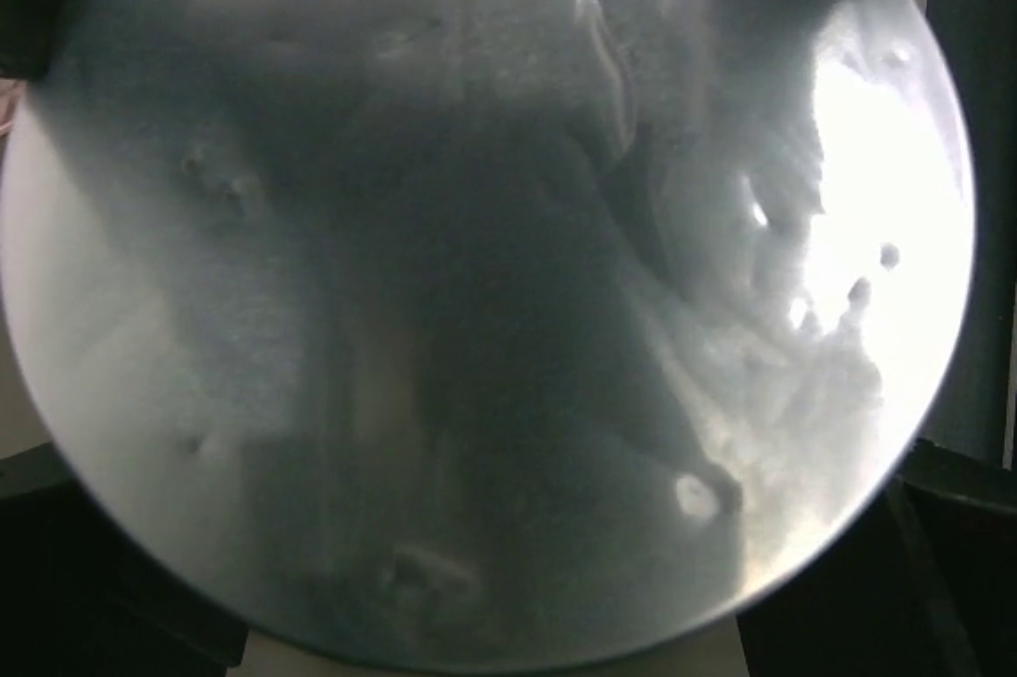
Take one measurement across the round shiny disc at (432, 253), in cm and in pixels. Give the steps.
Actual size ≈ 8.1 cm
Edges: (2, 253), (971, 253)
Apparent size = 971 − 2 = 969 px
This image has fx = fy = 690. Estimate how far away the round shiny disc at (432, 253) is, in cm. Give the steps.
Distance from the camera = focal length × actual size ÷ apparent size = 690 × 8.1 ÷ 969 = 5.8 cm
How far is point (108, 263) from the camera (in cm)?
5.7
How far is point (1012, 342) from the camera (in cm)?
17.0
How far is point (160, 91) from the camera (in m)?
0.06
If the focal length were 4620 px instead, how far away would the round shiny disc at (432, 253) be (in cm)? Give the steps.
Distance from the camera = focal length × actual size ÷ apparent size = 4620 × 8.1 ÷ 969 = 38.6 cm
